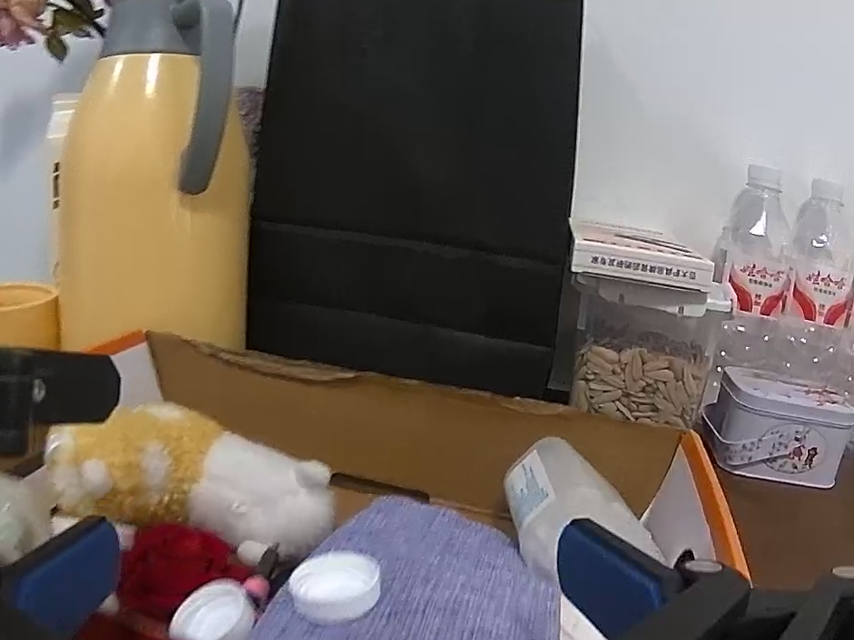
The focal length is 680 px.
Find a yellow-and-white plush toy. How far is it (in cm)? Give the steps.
Position in the image: (155, 464)
Opposite edges: (47, 444), (333, 500)
Size in the image = √((333 − 47)² + (500 − 444)²) = 291 px
True size ≈ 12.7 cm
Depth = focal length × true size / size in the image = 680 × 12.7 / 291 = 29.7 cm
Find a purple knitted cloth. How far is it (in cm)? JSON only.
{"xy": [463, 615], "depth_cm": 19.5}
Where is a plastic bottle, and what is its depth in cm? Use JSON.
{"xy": [820, 293], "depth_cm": 44.7}
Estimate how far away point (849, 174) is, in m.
0.453
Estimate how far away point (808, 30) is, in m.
0.432
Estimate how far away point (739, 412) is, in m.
0.425
